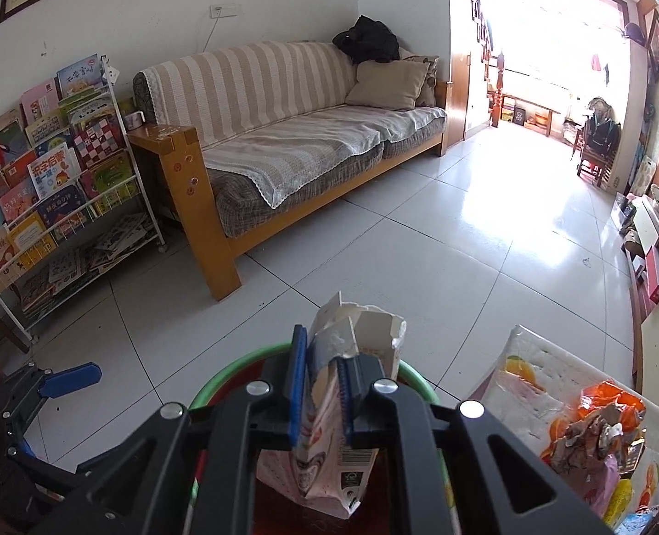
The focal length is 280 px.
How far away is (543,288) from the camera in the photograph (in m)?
0.919

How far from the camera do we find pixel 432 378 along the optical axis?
27.98 inches

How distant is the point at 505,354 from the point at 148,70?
144.7 centimetres

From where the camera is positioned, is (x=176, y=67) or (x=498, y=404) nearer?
(x=498, y=404)

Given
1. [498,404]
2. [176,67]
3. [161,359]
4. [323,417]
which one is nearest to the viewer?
[323,417]

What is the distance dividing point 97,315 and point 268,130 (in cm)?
115.0

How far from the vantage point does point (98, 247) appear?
1.024m

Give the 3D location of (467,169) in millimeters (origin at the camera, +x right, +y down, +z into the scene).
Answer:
(983, -684, 1746)

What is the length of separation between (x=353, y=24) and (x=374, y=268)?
6.735 feet

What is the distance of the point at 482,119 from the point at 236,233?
3151 mm

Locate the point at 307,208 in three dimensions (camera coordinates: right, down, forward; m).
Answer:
(-0.085, -0.227, 1.079)

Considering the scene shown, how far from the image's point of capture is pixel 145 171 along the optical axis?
107.3 cm

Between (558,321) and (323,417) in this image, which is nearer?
(323,417)

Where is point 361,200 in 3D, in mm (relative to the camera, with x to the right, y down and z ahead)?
(164, -345, 1418)

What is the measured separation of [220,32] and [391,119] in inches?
42.60

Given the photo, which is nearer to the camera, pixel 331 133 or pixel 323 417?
pixel 323 417

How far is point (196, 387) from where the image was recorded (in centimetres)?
70.2

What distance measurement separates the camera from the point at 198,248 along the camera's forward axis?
2.606 feet

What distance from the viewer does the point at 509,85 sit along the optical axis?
2.860m

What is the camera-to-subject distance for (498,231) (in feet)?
3.950

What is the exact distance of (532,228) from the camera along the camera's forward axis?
121.9 cm

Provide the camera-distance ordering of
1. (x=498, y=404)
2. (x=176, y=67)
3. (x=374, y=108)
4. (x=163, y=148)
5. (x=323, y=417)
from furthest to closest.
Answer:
(x=374, y=108) → (x=176, y=67) → (x=163, y=148) → (x=498, y=404) → (x=323, y=417)

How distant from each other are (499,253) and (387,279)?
557 millimetres
